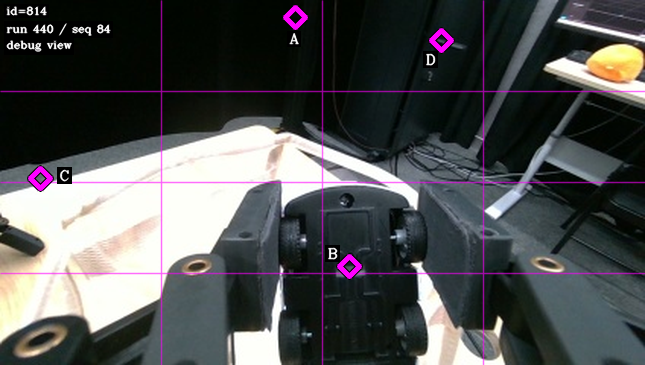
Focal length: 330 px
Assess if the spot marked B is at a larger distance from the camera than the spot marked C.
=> no
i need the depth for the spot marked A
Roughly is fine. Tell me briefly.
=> The depth is 144 centimetres.
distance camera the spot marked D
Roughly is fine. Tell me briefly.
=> Its depth is about 149 centimetres.
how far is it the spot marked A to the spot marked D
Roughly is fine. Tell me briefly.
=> About 66 centimetres.
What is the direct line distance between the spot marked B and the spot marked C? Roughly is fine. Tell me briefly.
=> I'd say 170 centimetres.
